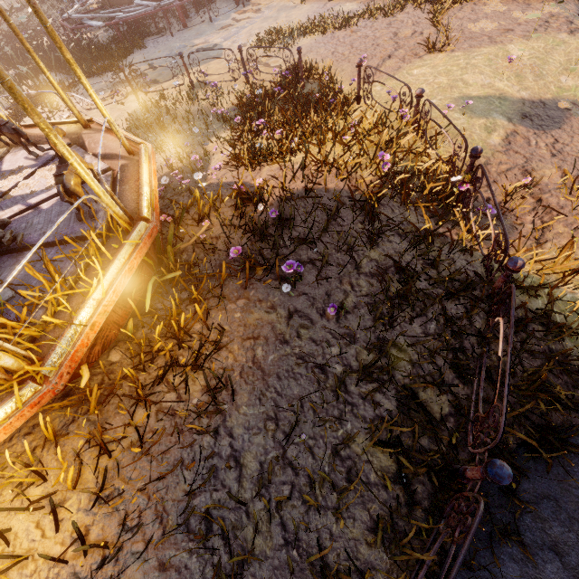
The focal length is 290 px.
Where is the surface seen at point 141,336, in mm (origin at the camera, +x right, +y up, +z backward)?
(-1989, -626, -3893)

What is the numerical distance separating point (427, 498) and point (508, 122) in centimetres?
703

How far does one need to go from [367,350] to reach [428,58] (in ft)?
28.5

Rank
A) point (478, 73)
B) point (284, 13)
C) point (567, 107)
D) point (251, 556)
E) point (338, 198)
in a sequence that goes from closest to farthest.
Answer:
point (251, 556), point (338, 198), point (567, 107), point (478, 73), point (284, 13)

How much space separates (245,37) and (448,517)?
15400mm

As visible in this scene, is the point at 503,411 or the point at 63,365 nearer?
the point at 503,411

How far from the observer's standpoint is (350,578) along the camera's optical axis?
2.16m

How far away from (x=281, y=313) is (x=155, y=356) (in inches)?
65.6

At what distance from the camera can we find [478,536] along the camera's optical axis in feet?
9.56

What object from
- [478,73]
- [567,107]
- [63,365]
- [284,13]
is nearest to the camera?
[63,365]

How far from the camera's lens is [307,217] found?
4.58m

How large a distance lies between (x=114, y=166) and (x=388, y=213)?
4.62 meters

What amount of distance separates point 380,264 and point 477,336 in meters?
1.40

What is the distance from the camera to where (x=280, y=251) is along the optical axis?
4.40 meters

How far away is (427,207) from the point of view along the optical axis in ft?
14.8

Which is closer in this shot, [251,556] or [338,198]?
[251,556]

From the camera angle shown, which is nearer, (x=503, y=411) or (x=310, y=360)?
(x=503, y=411)

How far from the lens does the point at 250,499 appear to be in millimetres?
2596

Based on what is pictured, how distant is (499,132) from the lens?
228 inches

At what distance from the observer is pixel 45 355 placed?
9.29 feet

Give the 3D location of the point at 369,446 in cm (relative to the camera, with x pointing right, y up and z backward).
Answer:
(74, -145, -267)

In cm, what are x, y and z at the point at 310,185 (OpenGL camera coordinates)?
(36, 175, -484)

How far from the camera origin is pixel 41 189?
194 inches
